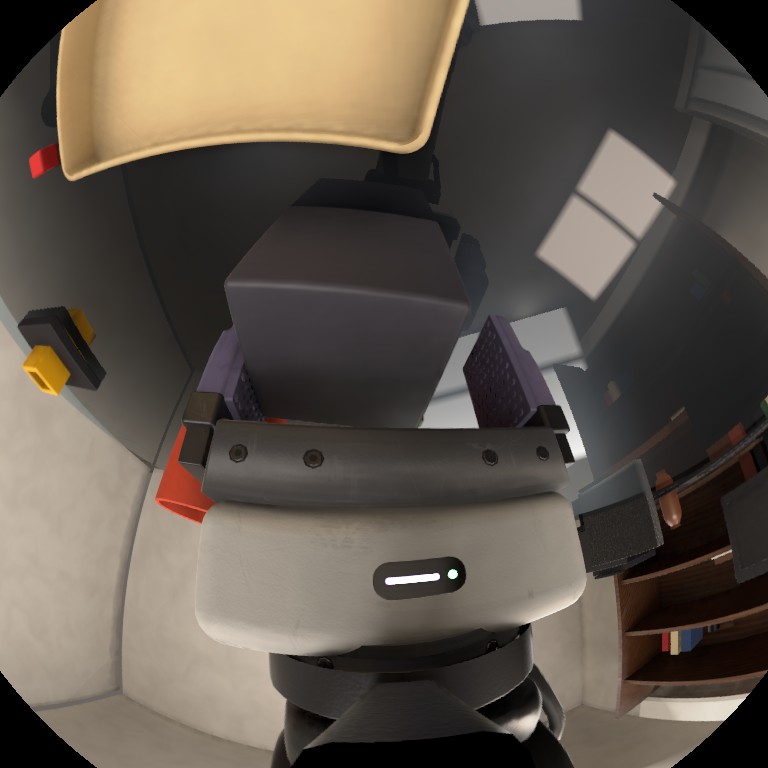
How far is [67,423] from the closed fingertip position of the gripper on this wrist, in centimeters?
320.8

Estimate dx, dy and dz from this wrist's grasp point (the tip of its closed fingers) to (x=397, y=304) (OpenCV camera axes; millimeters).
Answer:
(6, 4, -64)

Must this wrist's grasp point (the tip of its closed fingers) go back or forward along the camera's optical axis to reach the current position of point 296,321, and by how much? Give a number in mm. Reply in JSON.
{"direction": "back", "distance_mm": 60}

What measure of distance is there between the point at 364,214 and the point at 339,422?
0.263 ft

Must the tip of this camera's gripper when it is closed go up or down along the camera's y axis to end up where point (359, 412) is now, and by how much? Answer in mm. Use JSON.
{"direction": "down", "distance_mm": 32}

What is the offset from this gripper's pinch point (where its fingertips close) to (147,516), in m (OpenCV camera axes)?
(-2.816, 1.601, 2.240)

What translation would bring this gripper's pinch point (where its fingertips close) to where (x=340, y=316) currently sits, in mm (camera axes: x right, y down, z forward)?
(-8, 6, -61)

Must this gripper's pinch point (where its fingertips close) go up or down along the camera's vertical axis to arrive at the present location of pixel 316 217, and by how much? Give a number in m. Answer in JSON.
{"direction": "up", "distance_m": 0.037}

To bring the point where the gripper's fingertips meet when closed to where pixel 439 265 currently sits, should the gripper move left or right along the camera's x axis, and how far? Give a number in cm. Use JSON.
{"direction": "right", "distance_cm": 1.8}

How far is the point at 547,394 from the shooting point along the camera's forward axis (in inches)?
3.74

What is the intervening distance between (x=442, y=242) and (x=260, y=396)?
82 mm

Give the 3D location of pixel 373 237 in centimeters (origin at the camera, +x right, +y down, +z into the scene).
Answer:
(-0.3, -4.6, 8.3)

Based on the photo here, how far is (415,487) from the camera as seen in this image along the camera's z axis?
6.1cm

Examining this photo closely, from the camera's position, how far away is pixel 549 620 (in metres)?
2.196

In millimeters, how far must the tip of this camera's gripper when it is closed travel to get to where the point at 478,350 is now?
48

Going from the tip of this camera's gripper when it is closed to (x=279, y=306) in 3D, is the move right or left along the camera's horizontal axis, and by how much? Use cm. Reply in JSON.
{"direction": "left", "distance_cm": 2.3}

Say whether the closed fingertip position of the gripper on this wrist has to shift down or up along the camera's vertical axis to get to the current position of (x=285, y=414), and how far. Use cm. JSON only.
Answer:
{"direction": "down", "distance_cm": 3.4}

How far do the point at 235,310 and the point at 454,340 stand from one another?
58mm

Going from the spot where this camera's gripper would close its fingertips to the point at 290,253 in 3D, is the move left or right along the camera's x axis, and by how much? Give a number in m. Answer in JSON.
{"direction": "left", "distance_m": 0.023}

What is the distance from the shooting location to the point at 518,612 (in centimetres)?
4.4
